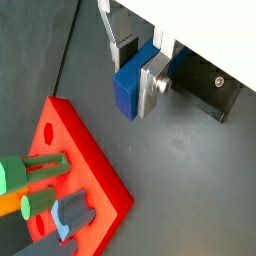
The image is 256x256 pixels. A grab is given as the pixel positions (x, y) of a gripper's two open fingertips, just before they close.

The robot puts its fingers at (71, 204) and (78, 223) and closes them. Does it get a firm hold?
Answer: No

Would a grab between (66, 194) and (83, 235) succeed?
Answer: Yes

